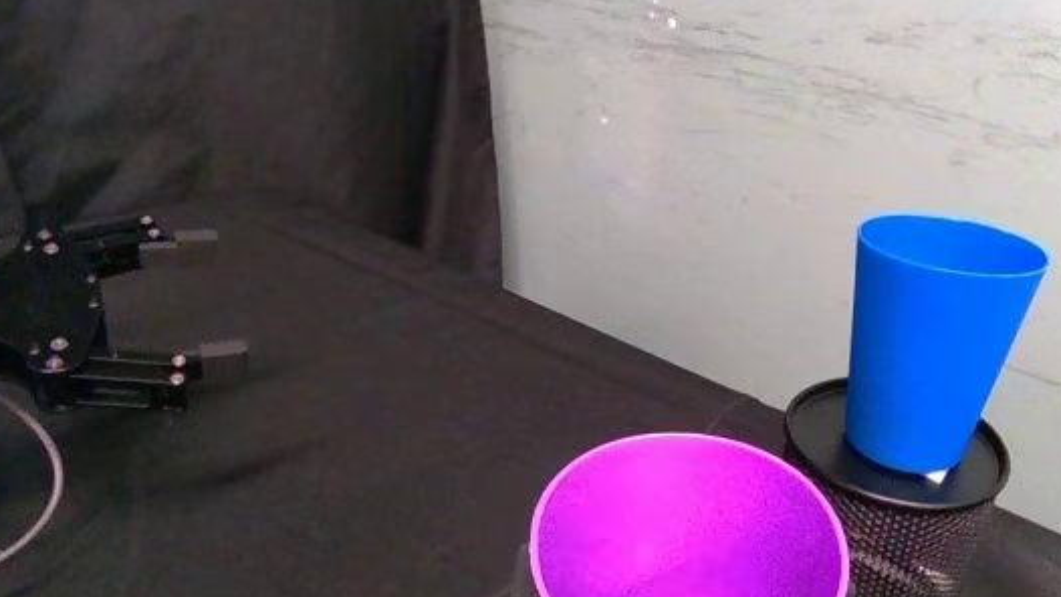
- Could you tell me whether the blue cup at x=947, y=287 would fit into a gap 8cm wide? True or false?
- True
- Report the longest visible dimension of the blue cup at x=947, y=287. Roughly is fine. Tell me briefly.
- Approximately 9cm.
- How far back from the lens is the blue cup at x=947, y=287? Roughly is fine. Tell me briefly.
- Roughly 25cm.
